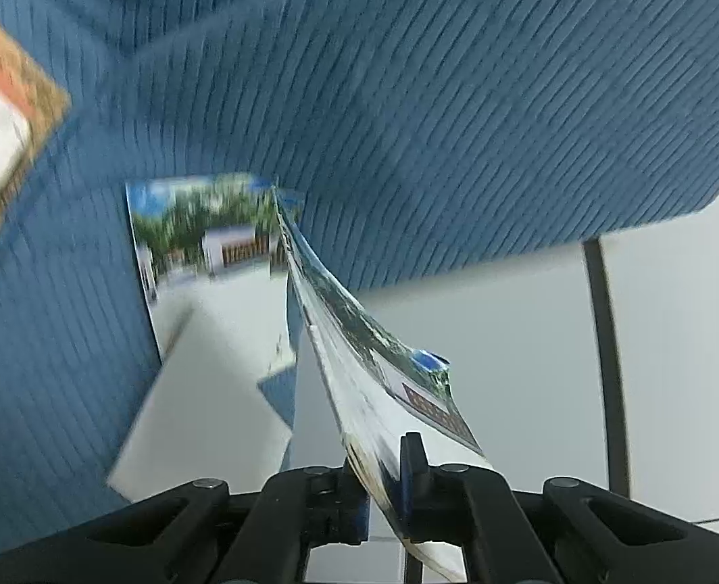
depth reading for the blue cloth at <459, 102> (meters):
0.38
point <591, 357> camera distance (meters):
0.55
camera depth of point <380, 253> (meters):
0.54
